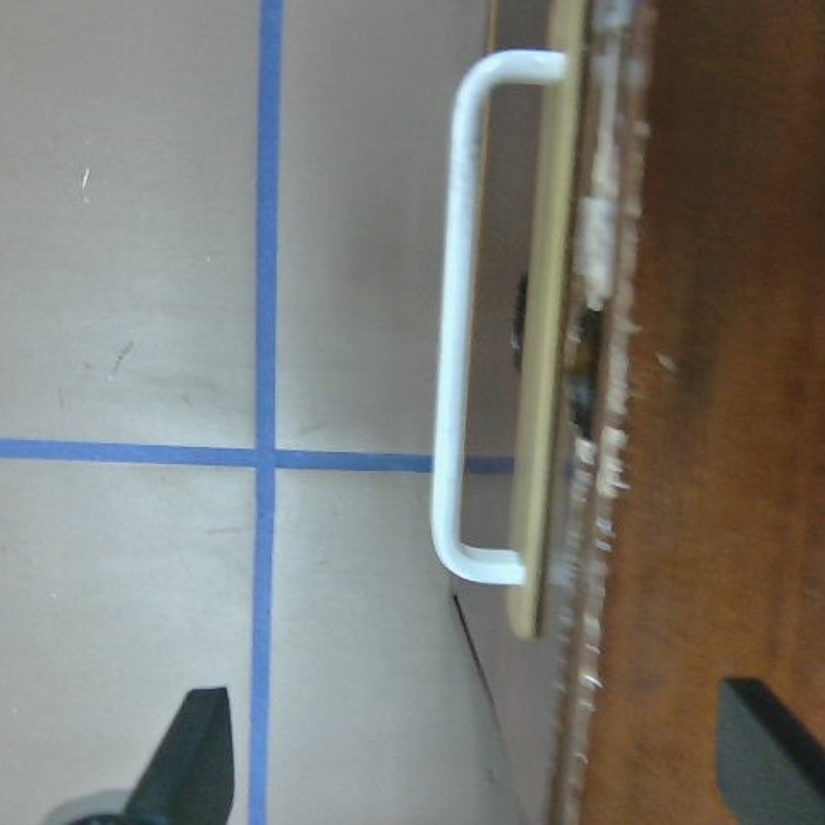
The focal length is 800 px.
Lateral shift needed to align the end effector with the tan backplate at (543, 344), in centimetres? right 2.6 centimetres
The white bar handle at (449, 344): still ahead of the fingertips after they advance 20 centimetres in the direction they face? no
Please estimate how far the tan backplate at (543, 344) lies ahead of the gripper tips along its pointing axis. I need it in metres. 0.078 metres
